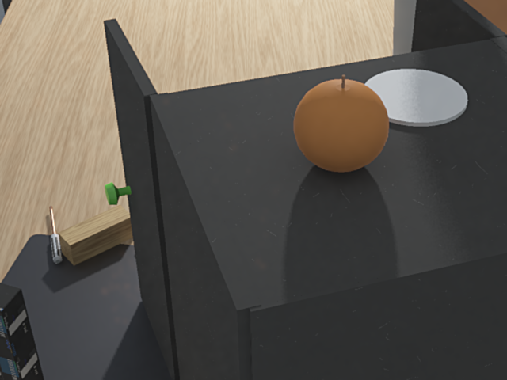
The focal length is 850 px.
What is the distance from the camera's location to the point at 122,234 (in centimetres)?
124.2

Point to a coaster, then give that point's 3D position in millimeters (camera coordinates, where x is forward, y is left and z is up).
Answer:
(419, 96), at (757, -149, 83)

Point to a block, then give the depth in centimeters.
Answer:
[96,234], 121.0 centimeters

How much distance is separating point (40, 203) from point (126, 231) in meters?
0.18

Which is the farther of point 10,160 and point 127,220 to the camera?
point 10,160

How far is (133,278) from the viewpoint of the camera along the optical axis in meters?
1.19

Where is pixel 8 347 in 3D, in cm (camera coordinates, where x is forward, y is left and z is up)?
(91.3, 26.5, -17.1)

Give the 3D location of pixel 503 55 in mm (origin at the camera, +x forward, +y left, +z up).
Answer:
(824, -244, 131)

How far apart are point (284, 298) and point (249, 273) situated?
34 mm

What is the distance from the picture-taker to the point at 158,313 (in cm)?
102.0

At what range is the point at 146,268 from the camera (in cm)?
102.4

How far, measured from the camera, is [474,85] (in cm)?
78.0

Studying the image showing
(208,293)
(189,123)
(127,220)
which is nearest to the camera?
(208,293)

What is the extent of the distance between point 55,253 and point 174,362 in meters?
0.31

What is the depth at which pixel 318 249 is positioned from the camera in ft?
1.97

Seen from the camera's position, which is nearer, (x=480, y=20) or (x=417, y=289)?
(x=417, y=289)

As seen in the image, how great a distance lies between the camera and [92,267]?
47.49 inches

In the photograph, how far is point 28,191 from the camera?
4.453ft

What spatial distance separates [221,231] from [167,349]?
435mm
